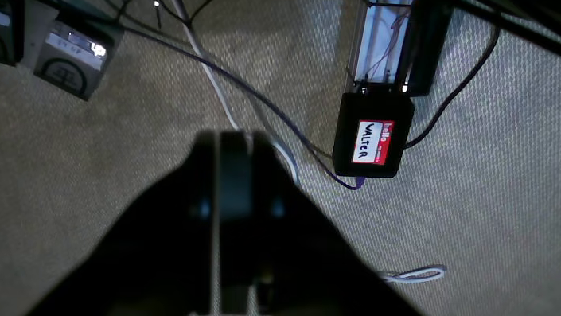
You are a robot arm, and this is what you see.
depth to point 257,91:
684mm
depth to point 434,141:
716mm
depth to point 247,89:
681mm
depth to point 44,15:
577mm
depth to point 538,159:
734mm
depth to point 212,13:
620mm
